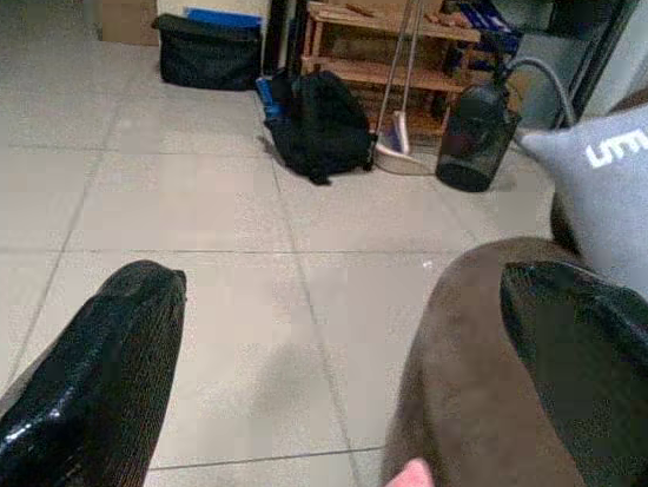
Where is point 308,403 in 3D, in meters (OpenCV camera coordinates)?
(-0.028, 0.279, 0.829)

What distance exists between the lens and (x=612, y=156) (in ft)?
1.454

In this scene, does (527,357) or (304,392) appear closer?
(527,357)

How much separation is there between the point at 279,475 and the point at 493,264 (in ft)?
1.470

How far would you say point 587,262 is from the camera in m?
0.489

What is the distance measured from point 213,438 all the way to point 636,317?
2.543ft

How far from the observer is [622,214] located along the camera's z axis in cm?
44.0

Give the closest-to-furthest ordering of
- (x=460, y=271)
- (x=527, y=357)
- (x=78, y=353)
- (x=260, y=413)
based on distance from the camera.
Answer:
(x=78, y=353)
(x=527, y=357)
(x=460, y=271)
(x=260, y=413)

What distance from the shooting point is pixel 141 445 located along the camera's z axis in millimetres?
76

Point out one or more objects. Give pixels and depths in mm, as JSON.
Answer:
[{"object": "grey pillow", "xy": [627, 184], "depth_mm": 437}]

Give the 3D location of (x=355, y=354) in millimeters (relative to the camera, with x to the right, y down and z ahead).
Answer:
(61, 217, 935)

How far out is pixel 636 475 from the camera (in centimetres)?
6.9

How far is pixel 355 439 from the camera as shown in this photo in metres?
0.788

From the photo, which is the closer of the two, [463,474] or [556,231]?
[463,474]

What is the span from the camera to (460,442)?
0.383 m

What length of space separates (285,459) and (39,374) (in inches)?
29.68

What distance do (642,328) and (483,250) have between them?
0.566m

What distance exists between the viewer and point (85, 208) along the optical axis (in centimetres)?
121.5
